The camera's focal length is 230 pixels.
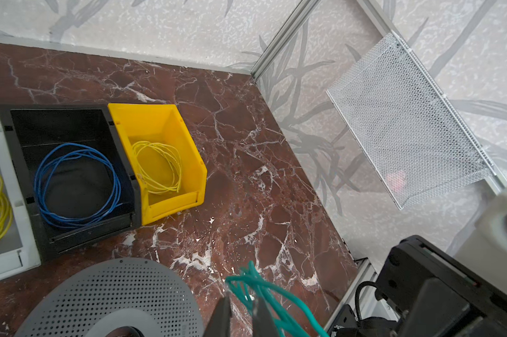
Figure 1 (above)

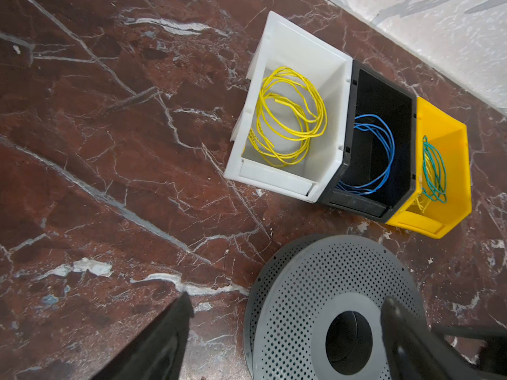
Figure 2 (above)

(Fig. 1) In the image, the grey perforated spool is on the left.
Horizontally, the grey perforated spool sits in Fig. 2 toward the right.
